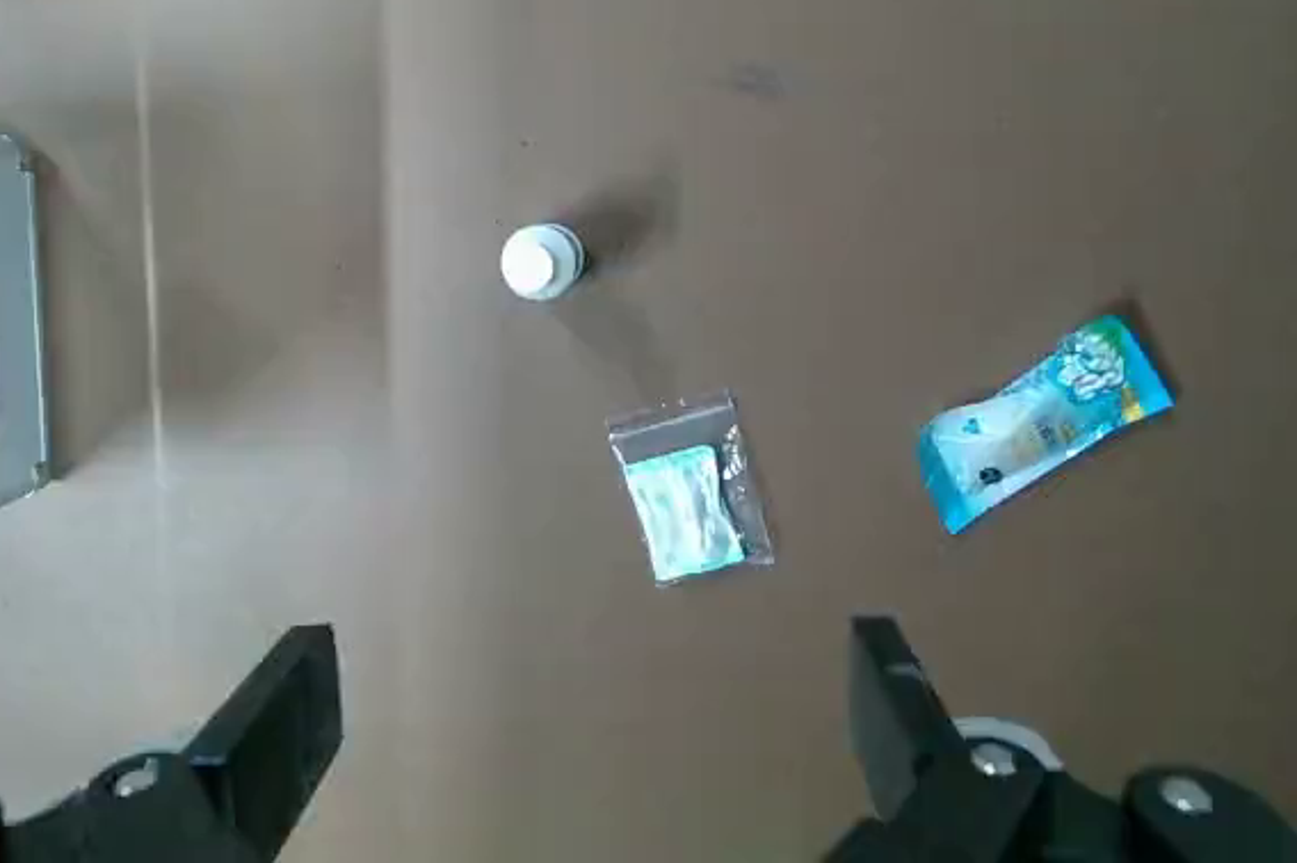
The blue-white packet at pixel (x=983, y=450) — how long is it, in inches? ~6.5 inches
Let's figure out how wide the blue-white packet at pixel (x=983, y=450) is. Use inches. ~2.5 inches
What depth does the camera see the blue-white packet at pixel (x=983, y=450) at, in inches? ~23.8 inches
